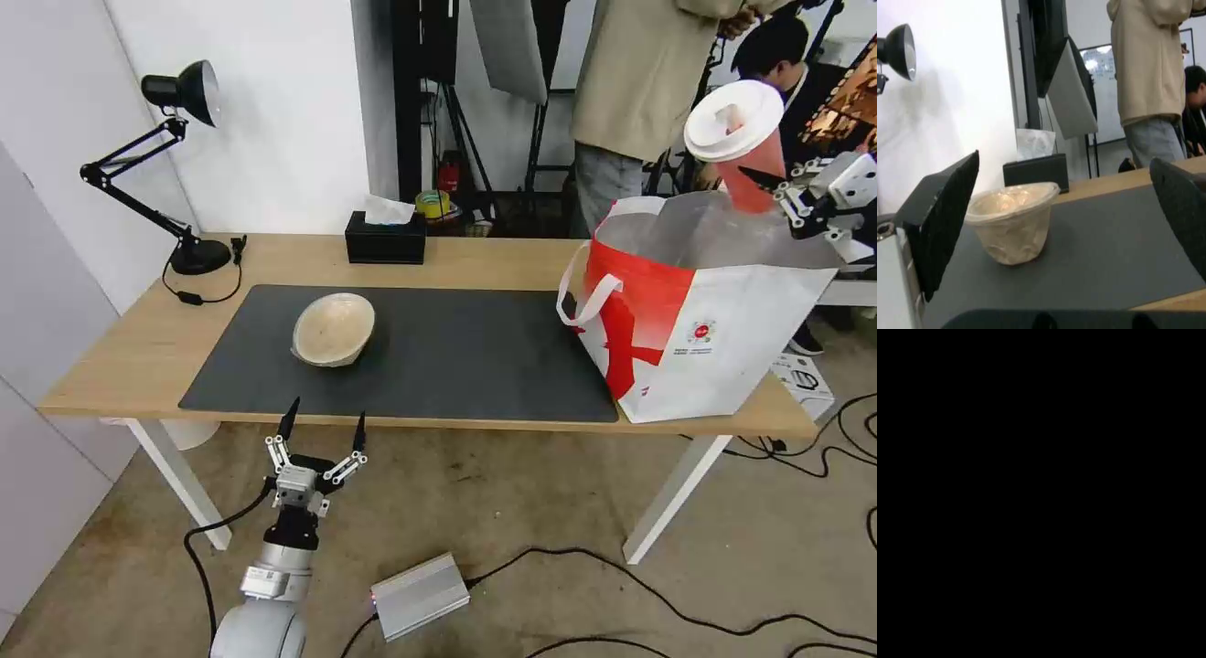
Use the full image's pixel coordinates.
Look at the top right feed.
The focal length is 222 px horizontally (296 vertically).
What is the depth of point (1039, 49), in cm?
98.8
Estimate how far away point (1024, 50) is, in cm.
98.7
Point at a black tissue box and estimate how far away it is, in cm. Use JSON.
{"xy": [1035, 170], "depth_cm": 67.4}
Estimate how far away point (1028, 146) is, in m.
0.713
